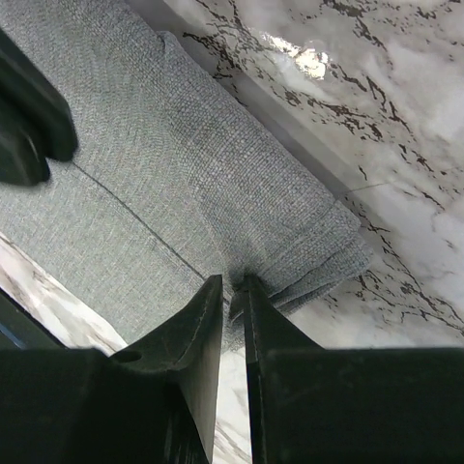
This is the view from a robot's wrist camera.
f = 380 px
Question: Operator question: is the grey cloth near 178,193 to the gripper's left in this view?
Answer: yes

Question: find the forward offset of the grey cloth near 178,193 from the fingertips along the gripper's axis
Use millimetres.
Answer: 23

